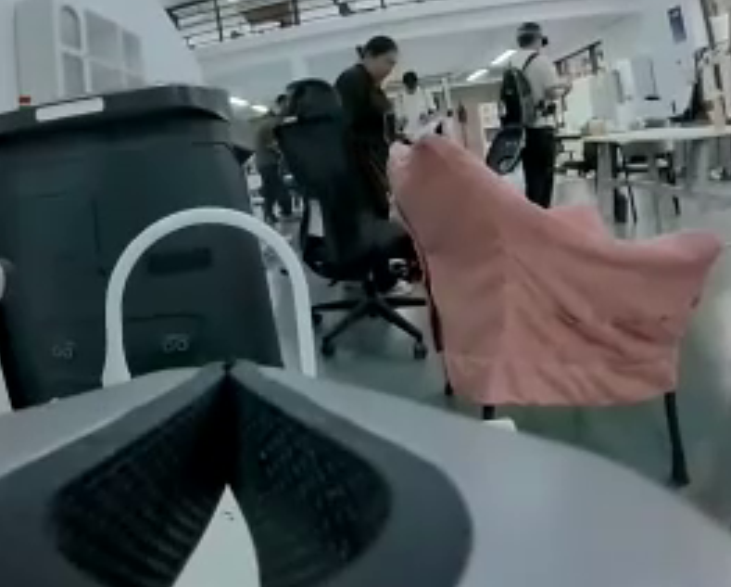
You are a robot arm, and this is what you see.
Input: what is distance of the spot at (98, 257) to the camera
Output: Roughly 655 mm from the viewpoint.
Input: Can you tell how far the spot at (329, 62) is from the camera?
Output: Approximately 5296 mm.
Input: Do you think the spot at (326, 357) or the spot at (396, 165) is closer to the camera?
Output: Pretty sure it's the spot at (396, 165).
Input: In this photo, does the spot at (98, 438) lie less than 50 mm from the point the shot was taken from? Return a boolean.
Output: False
Input: What distance is the spot at (73, 262) from the camera at?
Output: Roughly 645 mm.
Input: Let me know the depth of the spot at (301, 48).
Output: 4989 mm, roughly.
